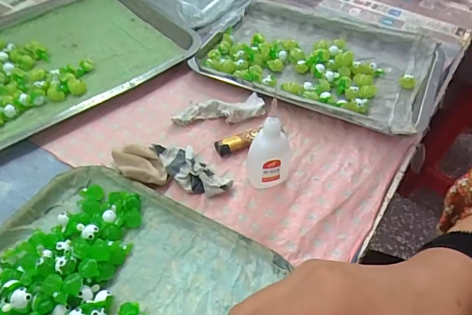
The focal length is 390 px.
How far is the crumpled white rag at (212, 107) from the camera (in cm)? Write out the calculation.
Endpoints: (171, 119), (264, 103)
Physical size ~ 11.3 cm
Size in pixels = sqrt((264 - 171)**2 + (119 - 103)**2) = 94 px
Depth = focal length * physical size / size in pixels = 390 * 11.3 / 94 = 46.9 cm
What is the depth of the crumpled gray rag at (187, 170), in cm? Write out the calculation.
Endpoints: (153, 143), (216, 195)
Physical size ~ 8.4 cm
Size in pixels = sqrt((216 - 153)**2 + (195 - 143)**2) = 82 px
Depth = focal length * physical size / size in pixels = 390 * 8.4 / 82 = 40.0 cm
